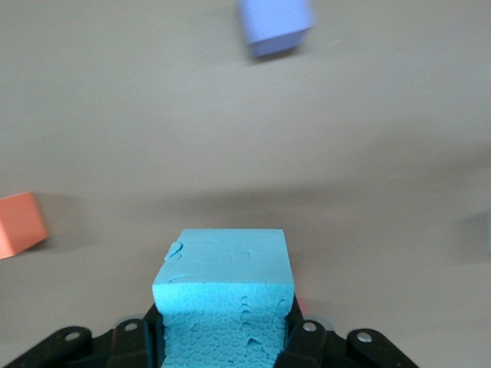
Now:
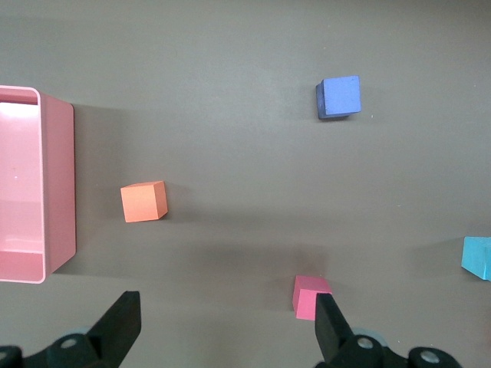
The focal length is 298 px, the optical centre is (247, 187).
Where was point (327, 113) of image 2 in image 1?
[256, 37]
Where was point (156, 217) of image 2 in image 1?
[9, 252]
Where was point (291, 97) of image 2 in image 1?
[201, 29]
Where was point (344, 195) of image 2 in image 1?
[309, 172]
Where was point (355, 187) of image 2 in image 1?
[325, 158]
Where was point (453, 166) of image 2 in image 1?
[471, 103]
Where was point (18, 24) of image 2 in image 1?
out of view
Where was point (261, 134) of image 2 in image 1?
[166, 96]
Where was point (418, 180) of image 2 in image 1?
[419, 133]
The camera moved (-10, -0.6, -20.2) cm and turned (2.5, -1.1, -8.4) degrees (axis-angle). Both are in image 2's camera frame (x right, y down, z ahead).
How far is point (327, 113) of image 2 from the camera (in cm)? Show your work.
In image 1: (256, 37)
Lens distortion: small
With the camera's turn undone = (256, 37) rotated by (-2.5, 1.1, 8.4) degrees = (282, 56)
Disparity in y = 56 - 113 = -57 px
Pixels from centre = 56 - 187 = -131 px
Depth = (focal length · move down - pixels from centre · move ahead) / disparity = (298 · (-0.6) - (-131) · (-20.2)) / (-57) = (-178.8 - 2646.2) / (-57) = -2825 / (-57) = 49.6 cm
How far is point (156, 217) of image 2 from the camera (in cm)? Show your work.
In image 1: (9, 252)
Lens distortion: small
With the camera's turn undone = (9, 252) rotated by (-2.5, 1.1, 8.4) degrees = (9, 230)
Disparity in x = 9 - 156 = -147 px
Pixels from centre = 9 - 247 = -238 px
Depth = (focal length · move right - pixels from centre · move ahead) / disparity = (298 · (-10) - (-238) · (-20.2)) / (-147) = (-2980 - 4807.6) / (-147) = -7787.6 / (-147) = 53.0 cm
